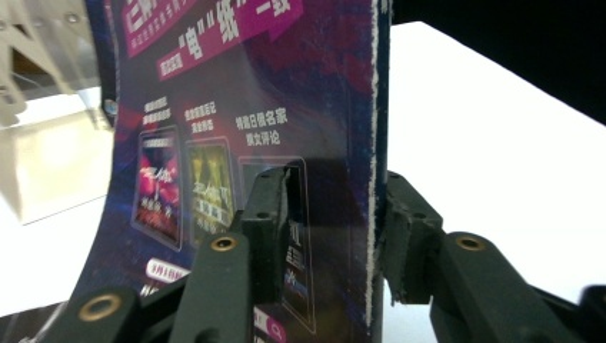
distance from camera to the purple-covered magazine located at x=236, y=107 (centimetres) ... 14.2
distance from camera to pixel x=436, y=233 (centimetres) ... 7.5
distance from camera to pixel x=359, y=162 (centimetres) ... 8.5
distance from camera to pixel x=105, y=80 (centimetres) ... 29.7
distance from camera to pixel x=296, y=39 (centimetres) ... 9.5
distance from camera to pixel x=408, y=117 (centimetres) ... 36.2
